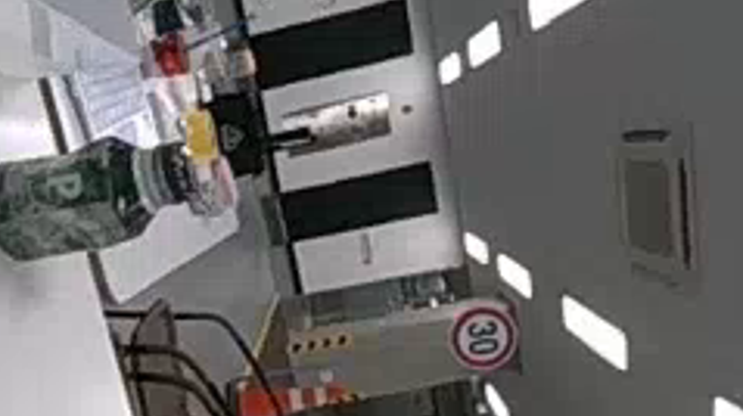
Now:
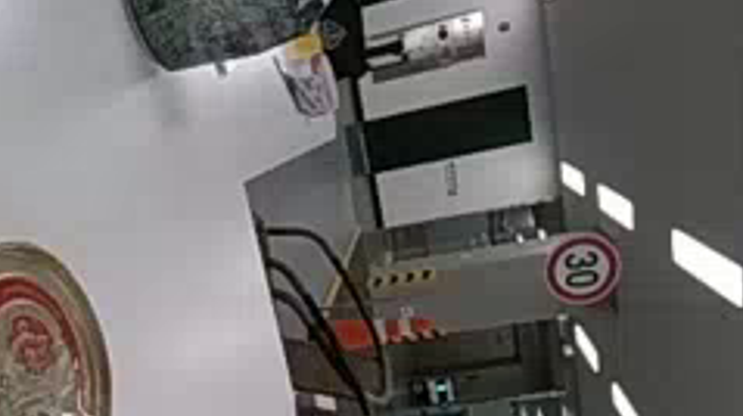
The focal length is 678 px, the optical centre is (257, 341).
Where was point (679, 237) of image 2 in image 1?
[569, 304]
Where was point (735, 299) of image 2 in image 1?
[619, 364]
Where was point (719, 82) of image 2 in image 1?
[592, 168]
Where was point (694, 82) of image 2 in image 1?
[572, 166]
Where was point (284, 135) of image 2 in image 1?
[183, 237]
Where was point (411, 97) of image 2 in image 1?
[325, 171]
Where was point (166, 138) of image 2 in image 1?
[19, 320]
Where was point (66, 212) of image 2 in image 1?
out of view
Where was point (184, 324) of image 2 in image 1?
out of view
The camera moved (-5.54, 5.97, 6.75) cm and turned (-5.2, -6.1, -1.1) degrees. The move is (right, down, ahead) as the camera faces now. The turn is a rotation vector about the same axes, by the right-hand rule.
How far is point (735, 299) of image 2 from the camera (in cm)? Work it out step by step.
In image 1: (619, 364)
Lens distortion: small
Corrected for the turn = (619, 364) rotated by (5.2, 6.1, 1.1) degrees = (718, 310)
Shift in x = 718 − 735 = -17 px
Pixels from centre = 718 − 257 = 461 px
Depth = (focal length × move right − pixels from centre × move ahead) / shift = (678 × (-5.54) − 461 × 6.75) / (-17) = (-3756.12 − 3111.75) / (-17) = -6867.87 / (-17) = 404.0 cm
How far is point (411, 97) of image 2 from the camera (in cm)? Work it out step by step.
In image 1: (325, 171)
Lens distortion: small
Corrected for the turn = (325, 171) rotated by (5.2, 6.1, 1.1) degrees = (406, 102)
Shift in x = 406 − 411 = -5 px, too small to triangulate
Estimated depth ≈ 799.5 cm
